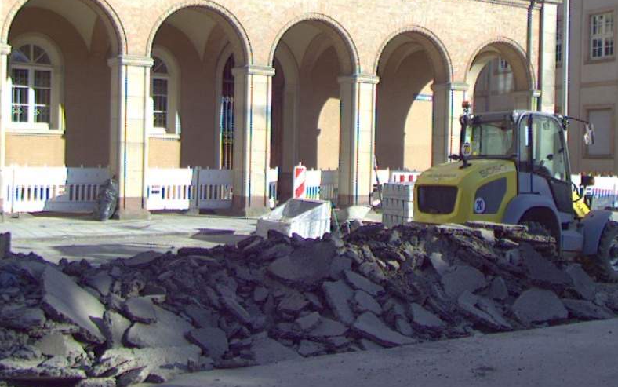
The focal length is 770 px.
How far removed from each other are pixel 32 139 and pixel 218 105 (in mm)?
5250

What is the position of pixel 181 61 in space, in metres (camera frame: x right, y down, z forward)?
(-3.42, -3.40, 20.37)

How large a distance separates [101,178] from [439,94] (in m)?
9.75

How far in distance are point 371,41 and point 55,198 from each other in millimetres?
8695

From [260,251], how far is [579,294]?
3.42 m

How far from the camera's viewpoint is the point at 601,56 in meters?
35.7

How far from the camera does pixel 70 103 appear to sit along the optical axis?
61.8 feet

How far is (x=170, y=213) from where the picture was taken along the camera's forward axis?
54.4 ft

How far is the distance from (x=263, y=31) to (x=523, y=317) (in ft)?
39.0

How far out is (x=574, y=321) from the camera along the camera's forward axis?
744 cm

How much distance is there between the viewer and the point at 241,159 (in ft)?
59.2

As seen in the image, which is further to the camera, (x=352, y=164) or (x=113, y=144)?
(x=352, y=164)

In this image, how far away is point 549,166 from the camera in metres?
11.4

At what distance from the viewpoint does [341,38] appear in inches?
766

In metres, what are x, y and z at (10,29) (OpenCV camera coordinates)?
(-7.15, -3.76, 17.89)

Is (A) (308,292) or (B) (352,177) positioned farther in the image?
(B) (352,177)

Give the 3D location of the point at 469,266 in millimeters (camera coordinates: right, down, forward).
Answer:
(1646, 719, 8146)

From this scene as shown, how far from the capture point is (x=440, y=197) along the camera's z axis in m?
10.6

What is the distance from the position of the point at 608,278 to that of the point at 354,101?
385 inches

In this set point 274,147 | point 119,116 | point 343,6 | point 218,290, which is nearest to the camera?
point 218,290

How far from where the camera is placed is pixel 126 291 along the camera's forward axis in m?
6.20

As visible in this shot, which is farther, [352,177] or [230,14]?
[352,177]

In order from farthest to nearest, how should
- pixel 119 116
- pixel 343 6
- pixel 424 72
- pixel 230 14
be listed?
1. pixel 424 72
2. pixel 343 6
3. pixel 230 14
4. pixel 119 116
